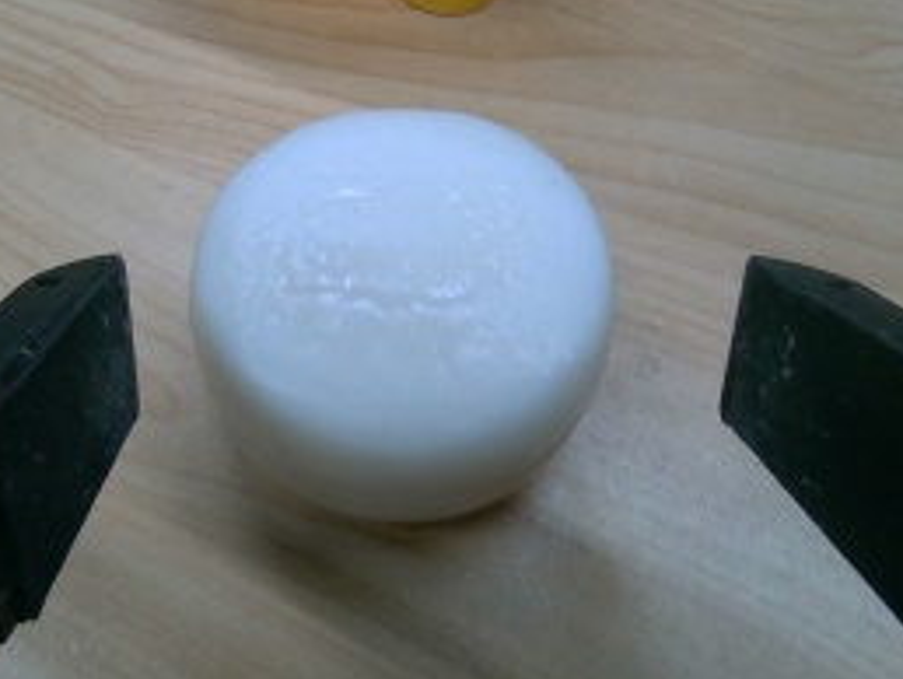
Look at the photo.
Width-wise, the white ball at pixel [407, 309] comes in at 5.9 centimeters.
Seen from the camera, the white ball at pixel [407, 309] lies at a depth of 10.6 centimeters.
